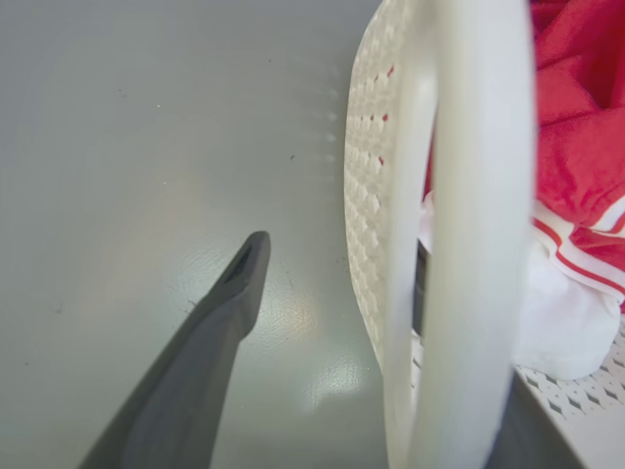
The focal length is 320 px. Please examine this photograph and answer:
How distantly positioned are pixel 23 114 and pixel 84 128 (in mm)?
32

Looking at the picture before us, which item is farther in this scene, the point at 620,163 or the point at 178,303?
the point at 178,303

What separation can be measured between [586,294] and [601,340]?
23 millimetres

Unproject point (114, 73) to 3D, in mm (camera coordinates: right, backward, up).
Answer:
(-102, -160, 83)

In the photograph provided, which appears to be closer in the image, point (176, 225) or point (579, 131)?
point (579, 131)

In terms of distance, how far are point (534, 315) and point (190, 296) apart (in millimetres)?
185

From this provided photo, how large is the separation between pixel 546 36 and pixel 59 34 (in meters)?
0.227

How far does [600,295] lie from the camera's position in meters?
0.149

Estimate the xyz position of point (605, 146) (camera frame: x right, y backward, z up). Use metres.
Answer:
(0.114, -0.116, 0.034)

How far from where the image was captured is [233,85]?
0.550 feet

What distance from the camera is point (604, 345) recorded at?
0.148 m

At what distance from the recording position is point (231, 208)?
7.20 inches

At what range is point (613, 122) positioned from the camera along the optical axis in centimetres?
11.4

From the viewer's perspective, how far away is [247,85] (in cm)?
16.8

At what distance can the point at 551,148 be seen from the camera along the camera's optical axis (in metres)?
0.121

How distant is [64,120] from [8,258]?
8.5cm

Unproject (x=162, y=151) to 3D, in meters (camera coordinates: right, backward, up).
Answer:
(-0.081, -0.172, 0.045)

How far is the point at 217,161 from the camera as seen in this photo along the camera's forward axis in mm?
176

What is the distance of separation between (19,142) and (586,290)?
0.300 m

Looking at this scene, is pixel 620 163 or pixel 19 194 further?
pixel 19 194

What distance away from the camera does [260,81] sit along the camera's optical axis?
0.554 feet
